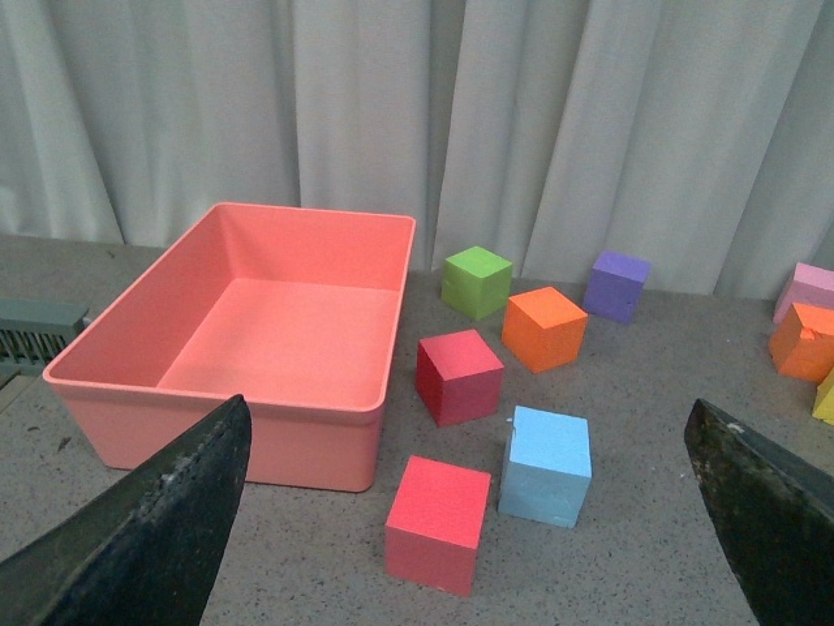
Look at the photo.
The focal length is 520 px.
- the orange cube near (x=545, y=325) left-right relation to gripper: Right
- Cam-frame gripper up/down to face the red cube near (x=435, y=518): Down
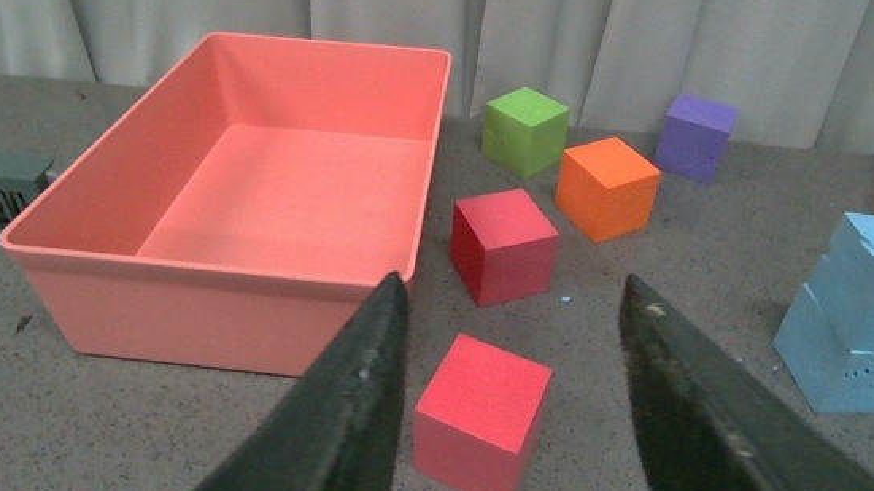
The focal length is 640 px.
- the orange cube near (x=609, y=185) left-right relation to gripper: Right
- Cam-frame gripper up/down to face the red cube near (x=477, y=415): Down
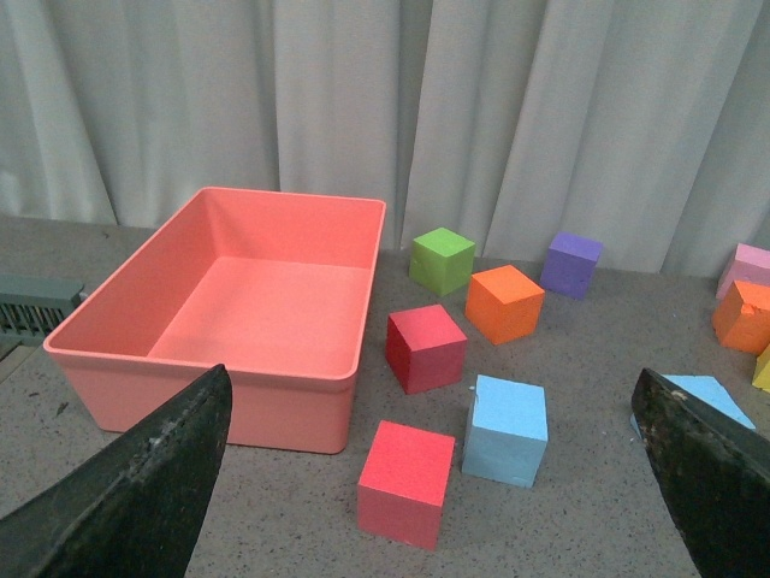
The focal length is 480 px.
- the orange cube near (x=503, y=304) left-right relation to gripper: Right
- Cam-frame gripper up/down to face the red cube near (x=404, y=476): Down
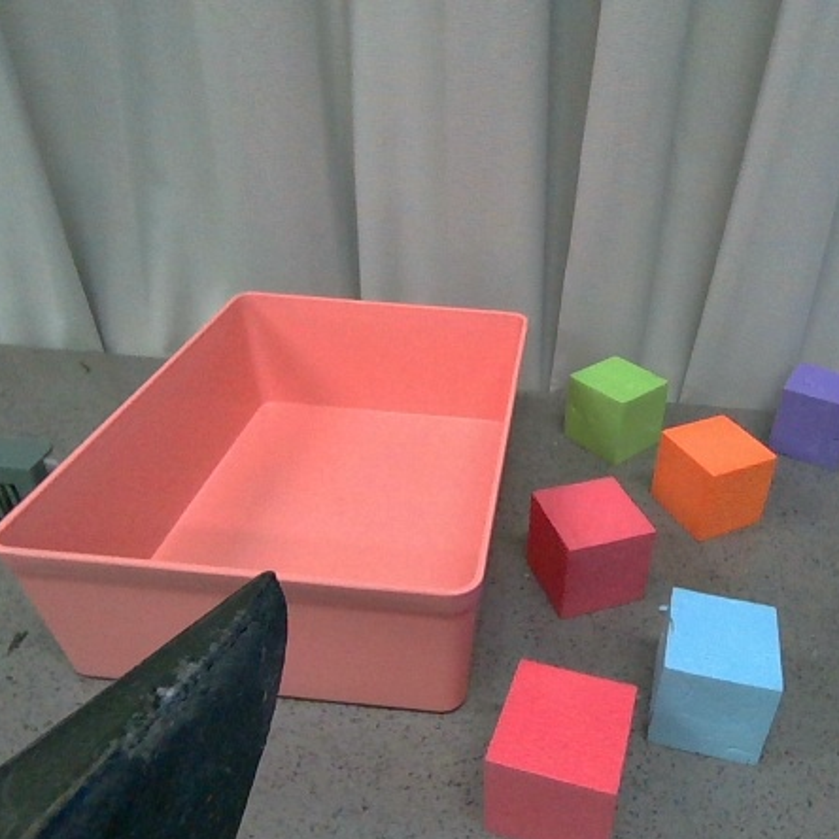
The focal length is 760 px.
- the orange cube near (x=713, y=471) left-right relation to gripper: Right
